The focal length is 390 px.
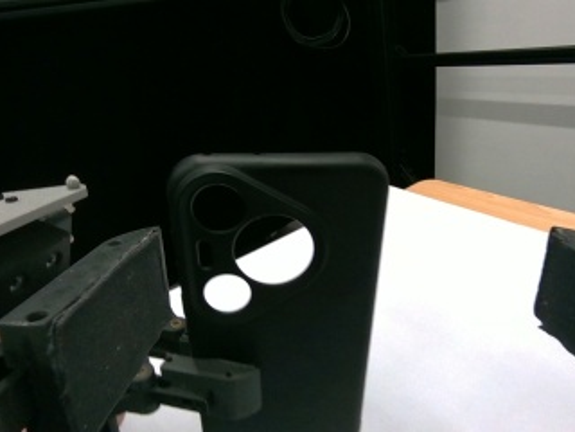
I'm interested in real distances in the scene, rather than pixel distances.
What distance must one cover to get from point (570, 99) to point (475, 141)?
394mm

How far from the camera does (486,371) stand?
0.28 meters

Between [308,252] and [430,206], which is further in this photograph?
[430,206]

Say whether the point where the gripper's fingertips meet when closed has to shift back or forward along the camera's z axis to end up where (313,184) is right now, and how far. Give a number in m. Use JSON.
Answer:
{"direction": "forward", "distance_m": 0.019}

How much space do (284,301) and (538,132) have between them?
1.54 meters

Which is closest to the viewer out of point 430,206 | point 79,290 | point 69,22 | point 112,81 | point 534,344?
point 79,290

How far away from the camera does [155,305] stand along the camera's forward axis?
0.09 m

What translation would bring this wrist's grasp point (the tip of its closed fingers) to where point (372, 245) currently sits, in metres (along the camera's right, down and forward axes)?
(0.014, 0.004, 0.028)

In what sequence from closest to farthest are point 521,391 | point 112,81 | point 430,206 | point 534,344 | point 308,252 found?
point 521,391 < point 534,344 < point 308,252 < point 430,206 < point 112,81

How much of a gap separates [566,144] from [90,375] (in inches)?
63.13

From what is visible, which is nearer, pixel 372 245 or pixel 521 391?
pixel 372 245

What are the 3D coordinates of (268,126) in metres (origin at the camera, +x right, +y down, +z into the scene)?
(-0.067, -0.326, 1.440)

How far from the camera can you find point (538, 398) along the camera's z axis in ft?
0.84

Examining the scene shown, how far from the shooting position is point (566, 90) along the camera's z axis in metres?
1.23

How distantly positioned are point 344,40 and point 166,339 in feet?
4.77

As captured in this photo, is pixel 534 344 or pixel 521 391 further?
pixel 534 344

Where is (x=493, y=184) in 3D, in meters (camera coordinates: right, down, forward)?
(0.872, -0.134, 1.592)

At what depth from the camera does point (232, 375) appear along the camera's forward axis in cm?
15.3

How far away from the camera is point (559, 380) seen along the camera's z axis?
26.5 cm

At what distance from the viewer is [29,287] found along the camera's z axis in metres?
0.17

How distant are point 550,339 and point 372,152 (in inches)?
55.22

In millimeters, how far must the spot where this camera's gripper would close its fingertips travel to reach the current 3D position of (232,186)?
41

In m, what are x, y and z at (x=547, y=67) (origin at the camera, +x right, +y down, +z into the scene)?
(0.875, -0.501, 1.247)

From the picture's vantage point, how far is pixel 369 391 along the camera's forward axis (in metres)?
0.29

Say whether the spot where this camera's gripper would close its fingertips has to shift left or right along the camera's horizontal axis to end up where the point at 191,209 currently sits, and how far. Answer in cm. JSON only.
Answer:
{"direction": "left", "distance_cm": 4.8}

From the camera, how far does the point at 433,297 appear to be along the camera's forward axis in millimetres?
369

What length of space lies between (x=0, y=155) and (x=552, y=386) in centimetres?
117.6
